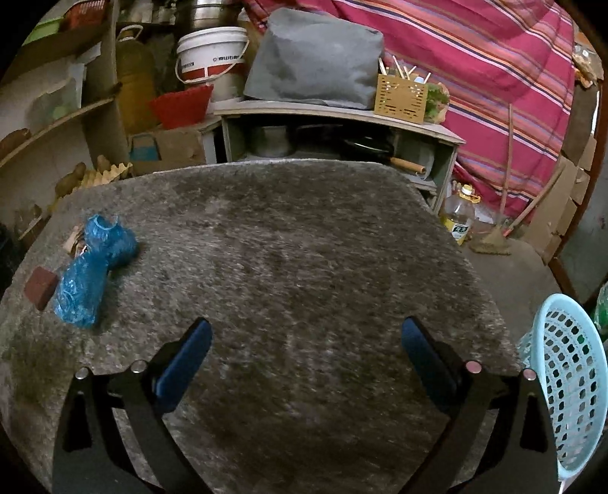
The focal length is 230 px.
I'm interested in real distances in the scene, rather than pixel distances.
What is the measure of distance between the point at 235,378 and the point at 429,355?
0.117 metres

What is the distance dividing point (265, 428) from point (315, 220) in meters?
0.206

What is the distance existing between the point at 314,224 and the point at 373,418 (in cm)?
19.6

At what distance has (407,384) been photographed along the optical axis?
0.127m

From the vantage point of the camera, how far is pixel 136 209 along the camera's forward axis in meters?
0.270

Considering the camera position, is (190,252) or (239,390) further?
(190,252)

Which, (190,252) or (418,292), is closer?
(418,292)

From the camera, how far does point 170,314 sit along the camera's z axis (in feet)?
0.537

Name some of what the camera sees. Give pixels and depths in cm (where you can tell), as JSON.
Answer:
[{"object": "white bucket", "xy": [211, 53]}, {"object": "low cabinet", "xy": [342, 129], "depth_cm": 73.1}, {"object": "red sheet", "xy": [39, 286]}, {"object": "table", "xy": [304, 247], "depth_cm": 22.4}, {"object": "light blue basket", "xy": [570, 387]}, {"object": "blue bottle", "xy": [91, 266]}]

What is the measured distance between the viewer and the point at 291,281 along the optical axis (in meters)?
0.194

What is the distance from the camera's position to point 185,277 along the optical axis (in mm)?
193

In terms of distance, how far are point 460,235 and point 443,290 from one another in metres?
0.915

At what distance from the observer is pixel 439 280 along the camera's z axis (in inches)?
7.52

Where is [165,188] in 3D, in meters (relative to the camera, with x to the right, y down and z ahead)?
(-0.213, -0.093, 0.302)

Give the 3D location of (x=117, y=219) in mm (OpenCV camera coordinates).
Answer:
(-272, -44, 258)

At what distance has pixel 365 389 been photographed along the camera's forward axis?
0.128m

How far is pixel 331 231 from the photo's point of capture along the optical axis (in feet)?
0.798

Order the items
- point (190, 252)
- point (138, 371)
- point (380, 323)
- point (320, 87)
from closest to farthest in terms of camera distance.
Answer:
point (138, 371) → point (380, 323) → point (190, 252) → point (320, 87)
